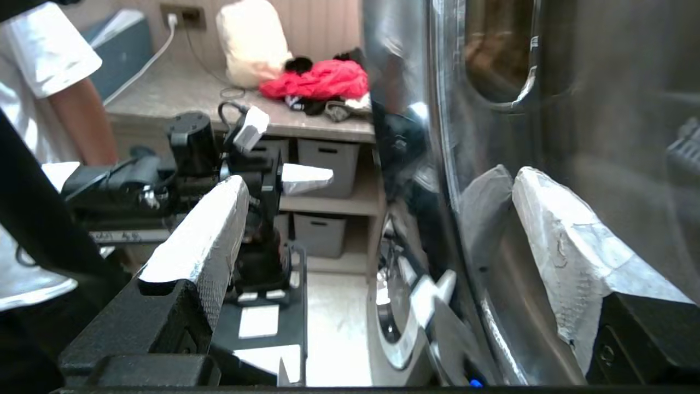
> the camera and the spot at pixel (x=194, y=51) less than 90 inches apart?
Yes.
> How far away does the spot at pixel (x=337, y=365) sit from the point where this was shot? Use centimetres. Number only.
129.1
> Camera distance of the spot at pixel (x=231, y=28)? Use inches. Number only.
44.7
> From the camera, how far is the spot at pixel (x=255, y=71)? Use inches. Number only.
46.2
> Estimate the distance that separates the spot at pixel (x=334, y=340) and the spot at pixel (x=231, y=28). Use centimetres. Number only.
112.5
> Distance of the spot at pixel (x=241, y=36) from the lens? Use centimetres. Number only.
114.2
